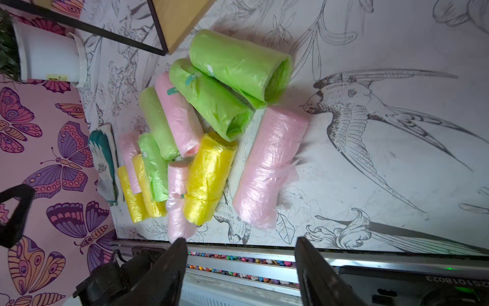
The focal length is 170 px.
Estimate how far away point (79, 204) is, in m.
0.647
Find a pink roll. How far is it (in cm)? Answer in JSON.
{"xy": [269, 170], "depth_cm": 20.3}
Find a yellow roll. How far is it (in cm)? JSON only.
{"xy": [213, 161], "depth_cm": 25.3}
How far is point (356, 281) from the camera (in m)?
0.193
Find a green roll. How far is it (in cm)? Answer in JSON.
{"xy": [250, 67], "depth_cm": 19.0}
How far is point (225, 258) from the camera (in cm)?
33.1
